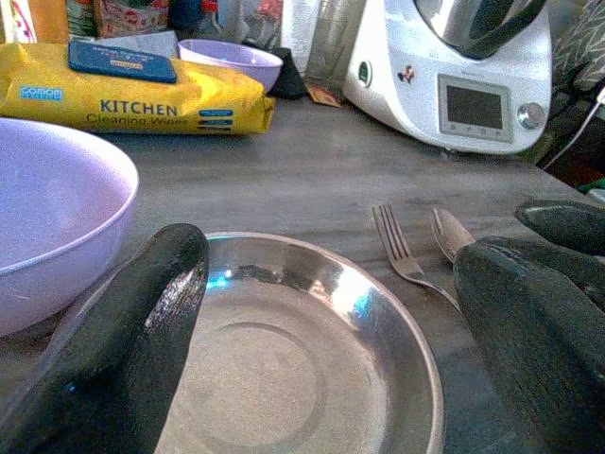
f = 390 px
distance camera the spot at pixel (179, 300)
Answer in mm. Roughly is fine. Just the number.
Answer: 81
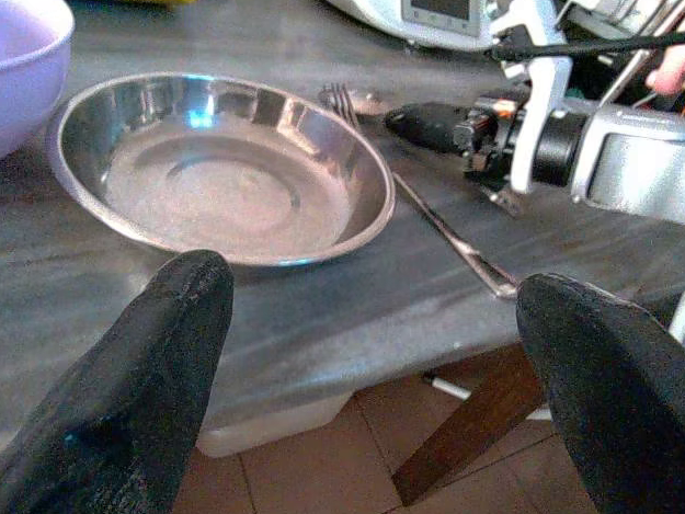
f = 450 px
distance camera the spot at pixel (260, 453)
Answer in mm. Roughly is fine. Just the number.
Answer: 876
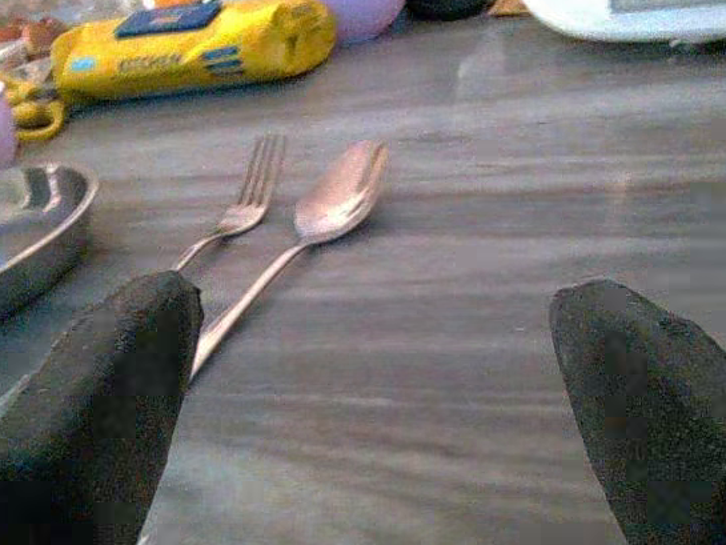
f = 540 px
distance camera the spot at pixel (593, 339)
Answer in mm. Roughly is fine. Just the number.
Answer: 86
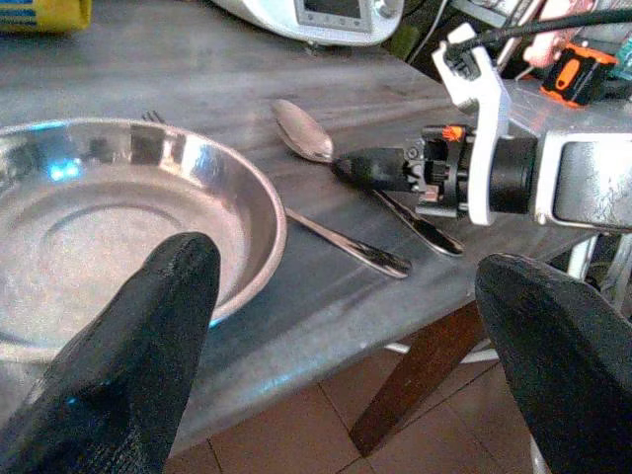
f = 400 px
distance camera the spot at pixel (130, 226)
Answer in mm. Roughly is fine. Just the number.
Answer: 221
